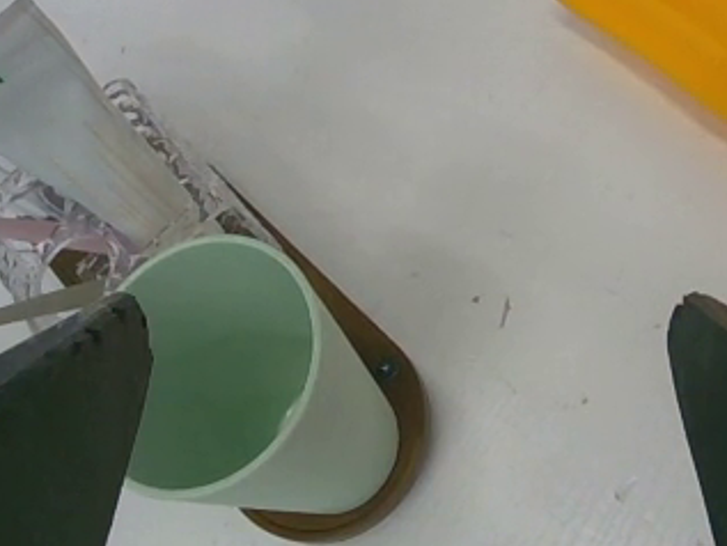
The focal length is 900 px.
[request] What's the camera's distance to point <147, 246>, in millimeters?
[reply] 378 mm
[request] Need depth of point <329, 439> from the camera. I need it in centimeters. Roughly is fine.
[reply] 30 cm
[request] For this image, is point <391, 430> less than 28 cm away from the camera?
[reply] no
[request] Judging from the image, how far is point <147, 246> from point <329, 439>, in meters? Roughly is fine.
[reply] 0.13 m
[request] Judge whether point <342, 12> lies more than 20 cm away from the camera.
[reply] yes
